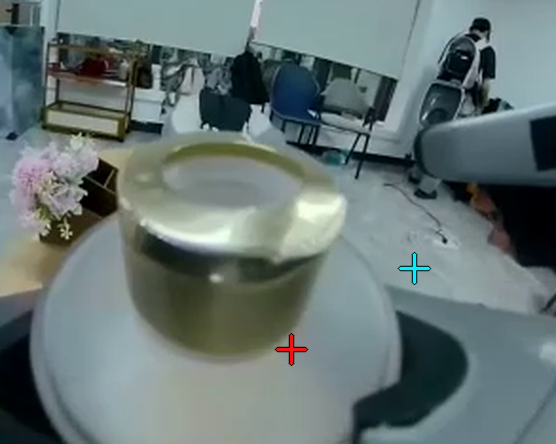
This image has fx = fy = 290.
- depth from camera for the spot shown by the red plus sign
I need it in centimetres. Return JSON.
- {"answer_cm": 6}
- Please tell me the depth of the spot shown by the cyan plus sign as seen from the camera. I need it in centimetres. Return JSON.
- {"answer_cm": 160}
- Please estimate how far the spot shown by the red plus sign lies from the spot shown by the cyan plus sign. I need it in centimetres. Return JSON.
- {"answer_cm": 172}
